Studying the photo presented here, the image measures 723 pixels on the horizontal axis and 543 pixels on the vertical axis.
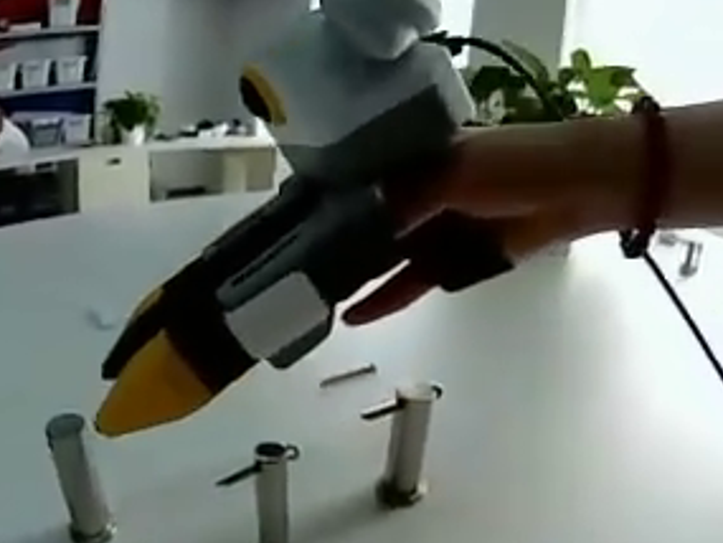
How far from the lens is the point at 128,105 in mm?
3173

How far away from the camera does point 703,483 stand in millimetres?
296

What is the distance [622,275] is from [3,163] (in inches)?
119.45

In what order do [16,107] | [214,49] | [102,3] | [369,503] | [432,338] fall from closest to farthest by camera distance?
[369,503], [432,338], [16,107], [102,3], [214,49]

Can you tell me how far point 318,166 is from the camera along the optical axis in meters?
0.199

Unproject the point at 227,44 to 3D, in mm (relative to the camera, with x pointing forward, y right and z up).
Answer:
(5506, -1453, 2580)

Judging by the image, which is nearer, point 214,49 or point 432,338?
point 432,338

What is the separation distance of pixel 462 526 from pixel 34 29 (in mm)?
5678

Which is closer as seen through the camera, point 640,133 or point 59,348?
point 640,133

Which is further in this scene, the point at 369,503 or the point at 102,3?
the point at 102,3

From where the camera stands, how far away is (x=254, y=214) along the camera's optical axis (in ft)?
0.794

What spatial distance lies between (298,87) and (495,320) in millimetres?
420

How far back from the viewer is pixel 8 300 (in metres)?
0.508

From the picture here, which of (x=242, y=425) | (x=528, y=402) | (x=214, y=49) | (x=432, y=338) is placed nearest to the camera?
(x=242, y=425)

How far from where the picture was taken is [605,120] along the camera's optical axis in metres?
0.197

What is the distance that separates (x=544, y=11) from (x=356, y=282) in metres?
2.960

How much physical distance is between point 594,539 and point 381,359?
234 millimetres

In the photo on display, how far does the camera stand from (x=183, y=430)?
12.48 inches

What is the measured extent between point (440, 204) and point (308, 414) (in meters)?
0.202

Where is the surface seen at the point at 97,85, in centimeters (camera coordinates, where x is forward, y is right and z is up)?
(472.8, -258.8, 197.8)

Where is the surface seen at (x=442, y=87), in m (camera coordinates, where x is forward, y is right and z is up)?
(0.188, 0.029, 0.068)

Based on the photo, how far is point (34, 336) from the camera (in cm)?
42.8

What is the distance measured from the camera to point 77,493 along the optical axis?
20.4 cm
